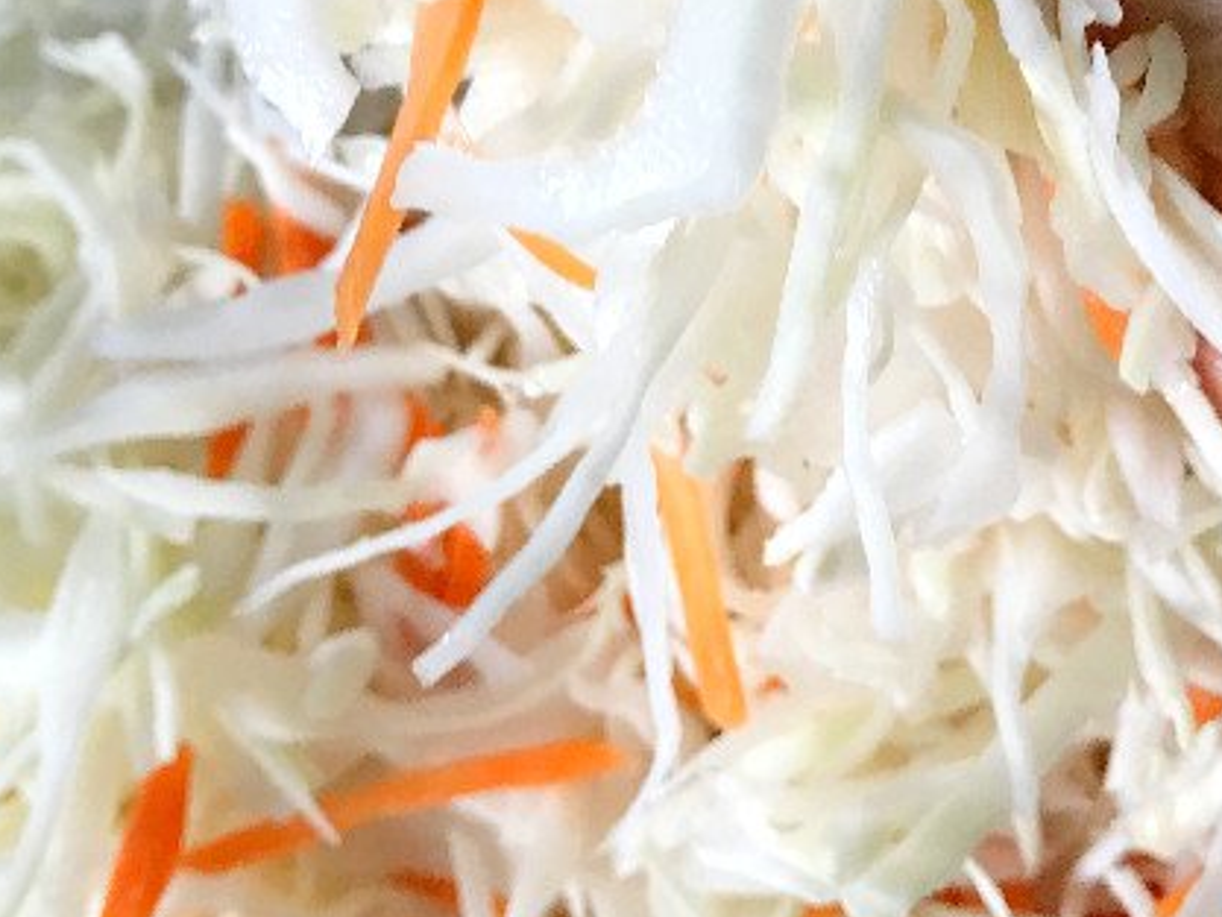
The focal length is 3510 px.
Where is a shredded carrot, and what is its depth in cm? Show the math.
Pixel: (408, 795)
Edges: (180, 859), (619, 748)
Size in pixels = √((619 - 180)² + (859 - 748)²) = 453 px
Actual size ≈ 4.2 cm
Depth = focal length × actual size / size in pixels = 3510 × 4.2 / 453 = 32.5 cm
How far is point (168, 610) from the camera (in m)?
0.323
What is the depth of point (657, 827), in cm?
32.0
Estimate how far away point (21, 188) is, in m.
0.358
